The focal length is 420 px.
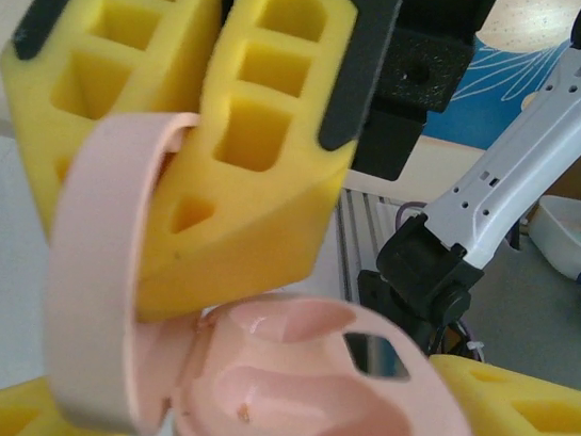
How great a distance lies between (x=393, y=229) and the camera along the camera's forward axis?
0.667m

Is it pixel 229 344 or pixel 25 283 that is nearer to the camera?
pixel 229 344

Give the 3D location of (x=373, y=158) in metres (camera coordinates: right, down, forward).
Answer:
(0.024, -0.017, 0.124)

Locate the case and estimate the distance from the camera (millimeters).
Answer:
[324, 393], 58 millimeters

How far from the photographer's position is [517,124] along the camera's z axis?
36.5cm

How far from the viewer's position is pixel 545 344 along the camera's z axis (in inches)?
21.18

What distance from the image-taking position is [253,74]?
0.222 ft

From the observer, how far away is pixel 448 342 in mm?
496

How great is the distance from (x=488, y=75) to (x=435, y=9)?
60.2 centimetres

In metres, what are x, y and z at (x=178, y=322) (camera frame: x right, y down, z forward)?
(-0.017, 0.016, 0.064)

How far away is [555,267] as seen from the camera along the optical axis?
0.669 meters

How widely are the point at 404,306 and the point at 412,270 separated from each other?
0.210 feet

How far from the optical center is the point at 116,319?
0.158ft

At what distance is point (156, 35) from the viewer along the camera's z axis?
6.4cm

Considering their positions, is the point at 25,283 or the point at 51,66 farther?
the point at 25,283

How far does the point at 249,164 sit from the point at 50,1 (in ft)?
0.138

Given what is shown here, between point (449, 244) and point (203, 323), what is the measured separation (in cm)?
33.9

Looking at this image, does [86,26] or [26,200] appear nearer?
[86,26]
